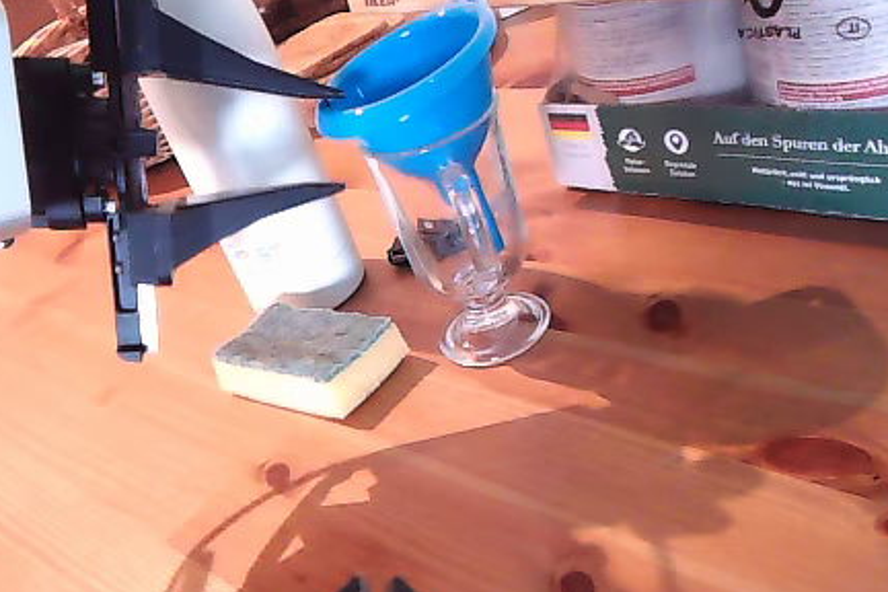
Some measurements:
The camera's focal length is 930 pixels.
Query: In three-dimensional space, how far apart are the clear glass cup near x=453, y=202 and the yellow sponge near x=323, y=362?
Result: 102 mm.
